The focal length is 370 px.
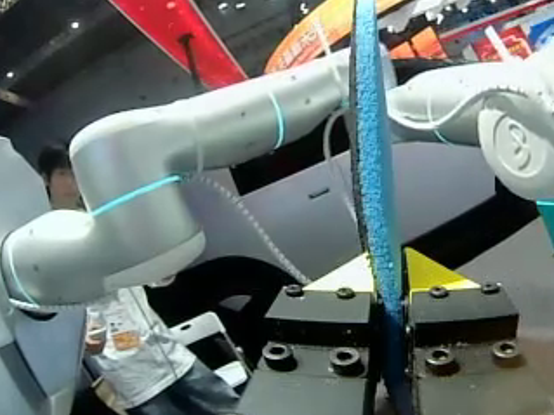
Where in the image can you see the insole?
(369,118)

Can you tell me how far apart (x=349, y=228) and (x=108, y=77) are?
662.6 cm

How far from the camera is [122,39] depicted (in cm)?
634.7

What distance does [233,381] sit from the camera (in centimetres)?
191.1

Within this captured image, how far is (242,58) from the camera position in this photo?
7.187 metres

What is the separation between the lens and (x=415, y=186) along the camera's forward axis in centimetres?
251.7

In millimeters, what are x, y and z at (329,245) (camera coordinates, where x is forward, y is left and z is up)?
(2674, -367, -279)

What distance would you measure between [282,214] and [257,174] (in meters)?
0.346

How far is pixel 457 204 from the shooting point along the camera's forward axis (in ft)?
8.213

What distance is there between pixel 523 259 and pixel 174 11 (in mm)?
6454

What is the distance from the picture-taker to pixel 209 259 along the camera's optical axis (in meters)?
2.757

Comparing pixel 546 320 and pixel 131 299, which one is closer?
pixel 546 320

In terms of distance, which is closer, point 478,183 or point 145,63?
point 478,183

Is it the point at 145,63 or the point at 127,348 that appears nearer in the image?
the point at 127,348

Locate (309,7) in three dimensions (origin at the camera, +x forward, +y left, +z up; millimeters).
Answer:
(6483, -492, 3876)

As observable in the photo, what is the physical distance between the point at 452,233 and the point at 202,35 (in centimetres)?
580.5

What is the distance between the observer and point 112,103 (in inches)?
280.22

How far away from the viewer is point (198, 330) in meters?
2.173
